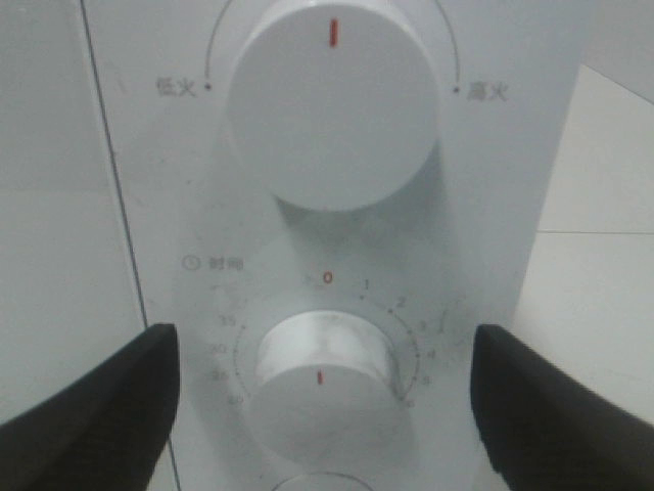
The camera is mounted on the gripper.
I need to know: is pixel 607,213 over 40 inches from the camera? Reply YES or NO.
NO.
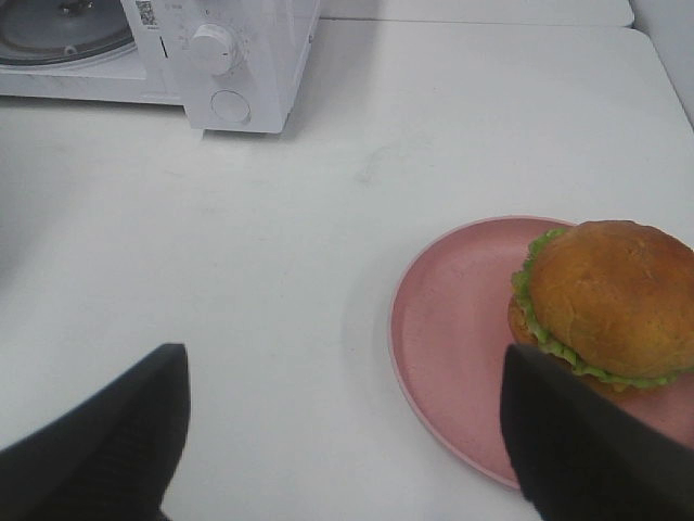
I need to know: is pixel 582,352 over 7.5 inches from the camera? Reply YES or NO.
YES.
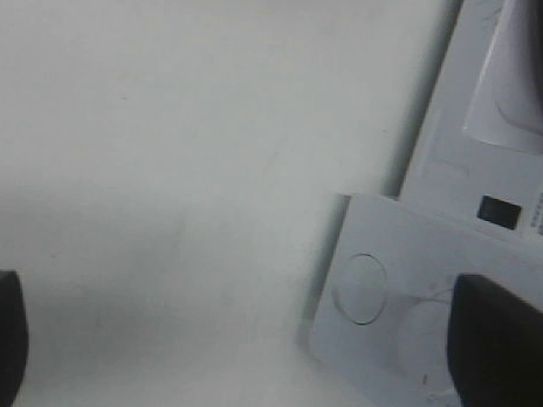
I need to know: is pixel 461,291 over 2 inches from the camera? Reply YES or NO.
YES.
